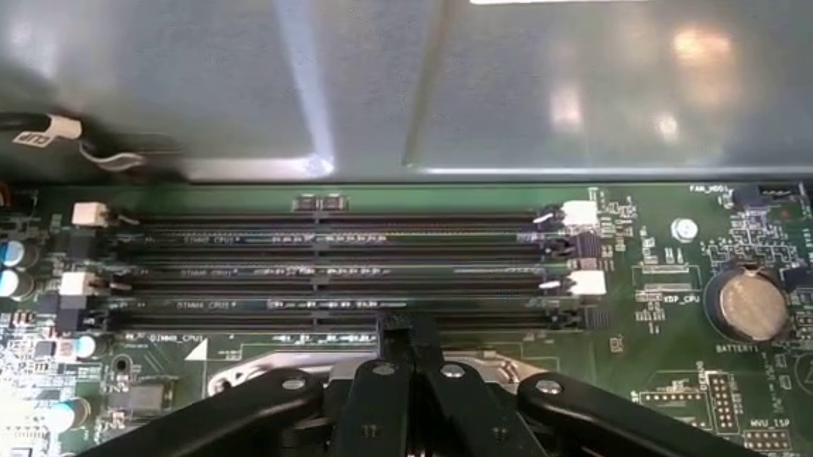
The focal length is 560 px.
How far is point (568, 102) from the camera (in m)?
0.126
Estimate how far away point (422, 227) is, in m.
0.178
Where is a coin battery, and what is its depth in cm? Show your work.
Position in the image: (745, 301)
Opposite edges: (718, 331), (774, 281)
Span in pixels = sqrt((774 - 718)^2 + (331 - 281)^2) = 75 px
Actual span ≈ 2.3 cm
Distance = focal length * actual span / span in pixels = 560 * 2.3 / 75 = 17.2 cm
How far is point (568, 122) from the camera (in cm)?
13.8
